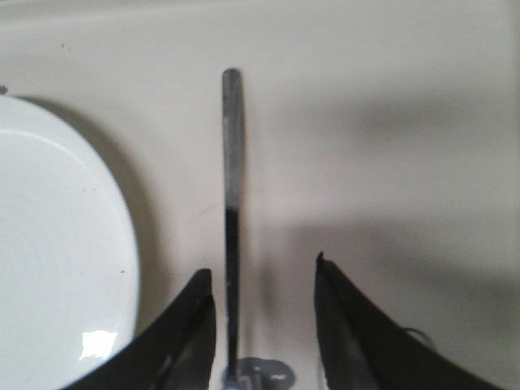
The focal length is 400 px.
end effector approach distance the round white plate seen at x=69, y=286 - 6.0cm
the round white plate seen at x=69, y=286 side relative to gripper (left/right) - Left
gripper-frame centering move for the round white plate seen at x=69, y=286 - Left 9.1cm and down 3.9cm
